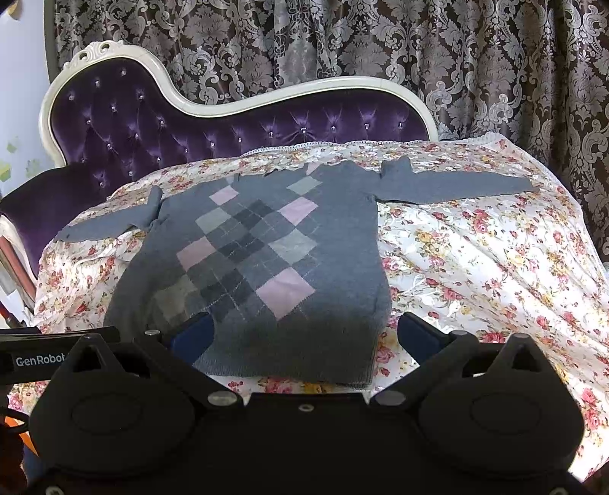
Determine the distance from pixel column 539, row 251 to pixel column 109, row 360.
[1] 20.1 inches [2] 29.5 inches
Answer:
[1]
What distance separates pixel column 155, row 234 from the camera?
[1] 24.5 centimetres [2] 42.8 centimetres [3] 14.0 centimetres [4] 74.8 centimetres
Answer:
[2]
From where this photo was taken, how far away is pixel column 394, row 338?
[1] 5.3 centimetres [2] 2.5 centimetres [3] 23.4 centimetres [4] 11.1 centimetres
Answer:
[3]
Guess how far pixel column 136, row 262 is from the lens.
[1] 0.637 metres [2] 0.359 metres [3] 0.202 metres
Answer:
[2]
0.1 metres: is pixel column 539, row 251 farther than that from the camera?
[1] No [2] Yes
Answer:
[2]
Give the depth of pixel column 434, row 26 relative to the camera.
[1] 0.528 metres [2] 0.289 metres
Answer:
[1]
